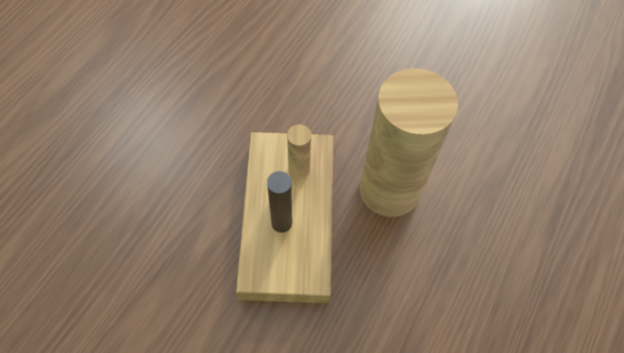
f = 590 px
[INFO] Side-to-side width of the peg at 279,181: 0.4 inches
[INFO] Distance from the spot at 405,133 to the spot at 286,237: 3.5 inches
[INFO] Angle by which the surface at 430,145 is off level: 90°
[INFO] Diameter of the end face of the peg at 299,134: 0.5 inches
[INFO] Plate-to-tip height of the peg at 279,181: 1.8 inches
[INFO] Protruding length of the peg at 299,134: 1.4 inches
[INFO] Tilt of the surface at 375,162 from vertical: 0°
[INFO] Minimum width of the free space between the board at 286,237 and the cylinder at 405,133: 0.6 inches
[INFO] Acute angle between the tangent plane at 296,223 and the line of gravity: 90°
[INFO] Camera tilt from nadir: 27°
